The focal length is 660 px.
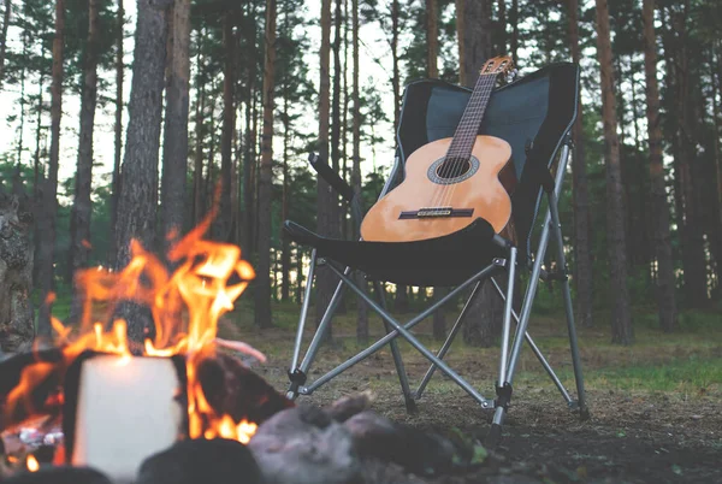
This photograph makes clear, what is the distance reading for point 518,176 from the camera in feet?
10.4

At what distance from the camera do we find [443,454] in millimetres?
1676

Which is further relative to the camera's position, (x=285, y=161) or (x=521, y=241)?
(x=285, y=161)

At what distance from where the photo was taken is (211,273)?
2053mm

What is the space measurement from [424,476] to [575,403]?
180 centimetres

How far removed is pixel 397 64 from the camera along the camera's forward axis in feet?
53.5

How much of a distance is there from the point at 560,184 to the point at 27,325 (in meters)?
2.30

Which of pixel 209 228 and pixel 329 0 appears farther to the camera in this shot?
pixel 209 228

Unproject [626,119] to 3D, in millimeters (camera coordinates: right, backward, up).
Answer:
(8868, -22219, 4082)

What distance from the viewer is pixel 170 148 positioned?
808 centimetres

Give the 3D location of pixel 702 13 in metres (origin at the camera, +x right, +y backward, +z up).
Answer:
(7.42, -14.46, 4.96)

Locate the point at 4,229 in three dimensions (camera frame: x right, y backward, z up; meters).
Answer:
(-1.38, -2.58, 0.05)

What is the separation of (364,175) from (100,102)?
9.17 meters

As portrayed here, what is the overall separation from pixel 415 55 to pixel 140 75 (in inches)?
467

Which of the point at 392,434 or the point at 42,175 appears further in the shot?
the point at 42,175

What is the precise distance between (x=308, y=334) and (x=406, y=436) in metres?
10.8

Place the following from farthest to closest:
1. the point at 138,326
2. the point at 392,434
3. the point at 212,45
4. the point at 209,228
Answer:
the point at 209,228 > the point at 212,45 > the point at 138,326 > the point at 392,434

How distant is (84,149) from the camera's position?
42.1ft

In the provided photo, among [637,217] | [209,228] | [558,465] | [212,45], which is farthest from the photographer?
[637,217]

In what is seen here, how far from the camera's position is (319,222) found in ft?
33.3

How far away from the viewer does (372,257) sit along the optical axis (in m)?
2.60

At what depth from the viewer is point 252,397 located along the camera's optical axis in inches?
73.1

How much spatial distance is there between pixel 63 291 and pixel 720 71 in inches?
939
